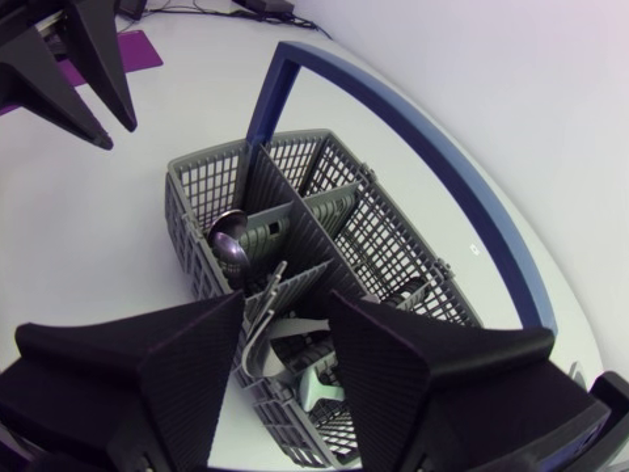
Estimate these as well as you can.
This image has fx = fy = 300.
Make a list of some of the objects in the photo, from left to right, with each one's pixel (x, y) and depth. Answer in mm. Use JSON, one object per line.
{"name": "gray utensil", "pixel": [233, 223], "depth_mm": 174}
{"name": "gray plastic cutlery basket", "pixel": [311, 205], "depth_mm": 231}

